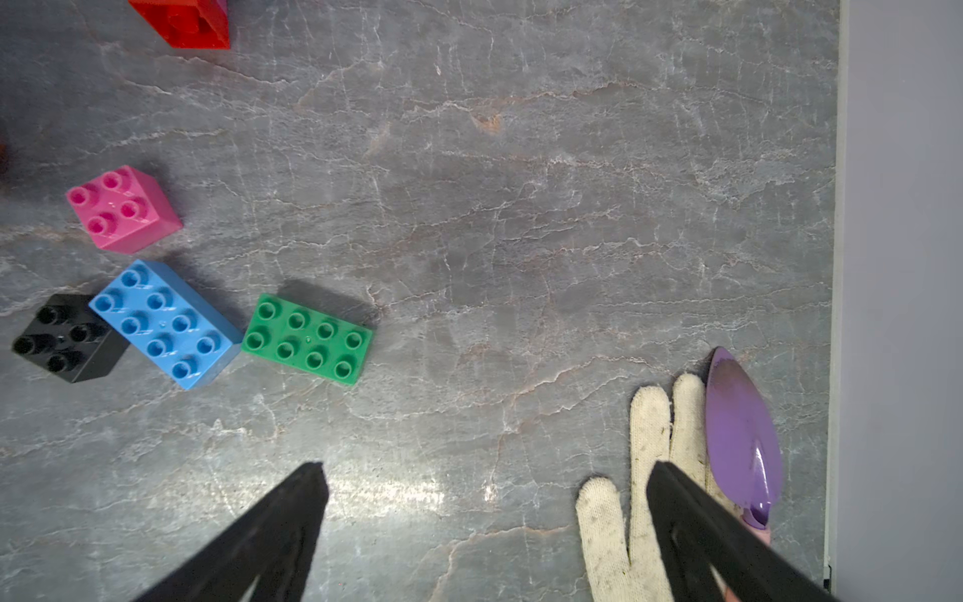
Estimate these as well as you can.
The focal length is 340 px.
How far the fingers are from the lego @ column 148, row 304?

About 19.8 centimeters straight-line.

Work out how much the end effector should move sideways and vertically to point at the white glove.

9.8 centimeters to the right and 18.1 centimeters down in the tool frame.

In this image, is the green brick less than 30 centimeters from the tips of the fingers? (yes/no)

yes

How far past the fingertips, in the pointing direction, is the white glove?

6.6 centimeters or so.

